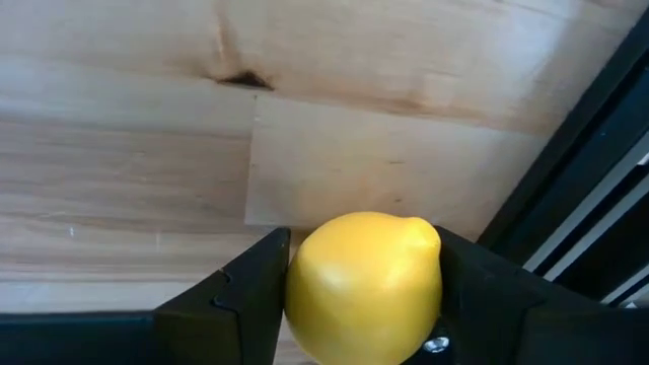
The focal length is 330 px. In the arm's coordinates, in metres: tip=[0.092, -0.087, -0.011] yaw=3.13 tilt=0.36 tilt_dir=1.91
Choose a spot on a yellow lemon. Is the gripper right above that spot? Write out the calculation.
Yellow lemon: pixel (364, 284)
Spot straight below the gripper: (362, 238)
Offset right in the image ≈ -0.006 m
Offset up in the image ≈ 0.015 m, ignoring height (the point only appears below the landing spot because of the viewpoint)
Image right, in the arm's axes = (cos(yaw), sin(yaw)) = (cos(3.13), sin(3.13)) = (-1.000, 0.012)
Image up, in the arm's axes = (-sin(yaw), cos(yaw)) = (-0.012, -1.000)
Move = offset right × image right + offset up × image up = -0.006 × (-1.000, 0.012) + 0.015 × (-0.012, -1.000) = (0.006, -0.015) m
Goal = tip + move = (0.092, -0.087) + (0.006, -0.015) = (0.098, -0.102) m
Length of the move = √(0.006² + (-0.015)²) = 0.016 m
Lined up (within 0.02 m)? 0.016 < 0.02, so yes
